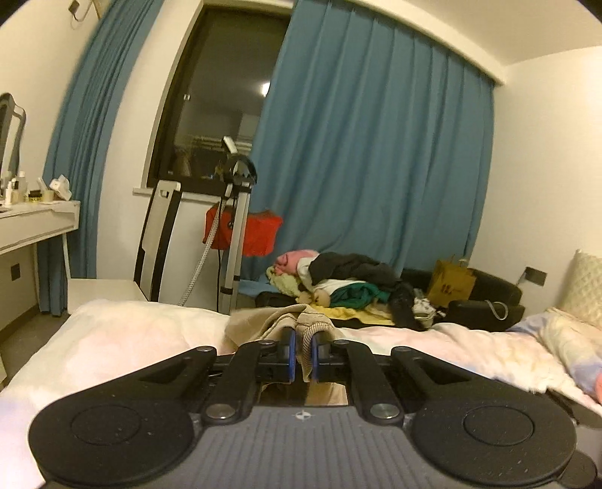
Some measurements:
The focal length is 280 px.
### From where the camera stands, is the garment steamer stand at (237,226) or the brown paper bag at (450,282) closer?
the garment steamer stand

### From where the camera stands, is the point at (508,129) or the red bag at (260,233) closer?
the red bag at (260,233)

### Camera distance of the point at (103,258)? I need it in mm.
1502 mm

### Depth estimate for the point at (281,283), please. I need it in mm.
1428 mm

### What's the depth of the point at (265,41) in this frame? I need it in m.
1.504 m

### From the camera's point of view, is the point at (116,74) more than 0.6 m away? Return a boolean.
true

